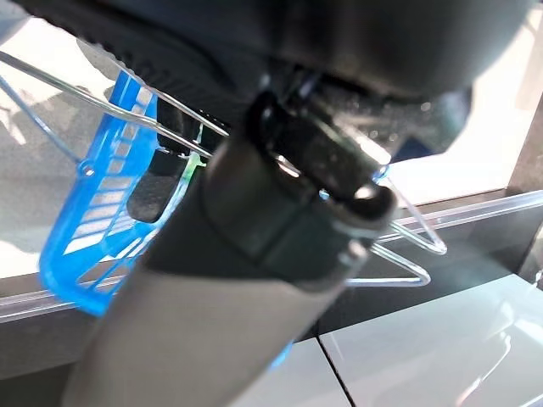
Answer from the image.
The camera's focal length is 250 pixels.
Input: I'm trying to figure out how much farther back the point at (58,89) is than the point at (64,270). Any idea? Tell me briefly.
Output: 16.3 centimeters.
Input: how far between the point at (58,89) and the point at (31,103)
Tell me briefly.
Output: Roughly 4.7 centimeters in a straight line.
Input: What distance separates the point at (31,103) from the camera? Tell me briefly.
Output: About 39.6 centimeters.
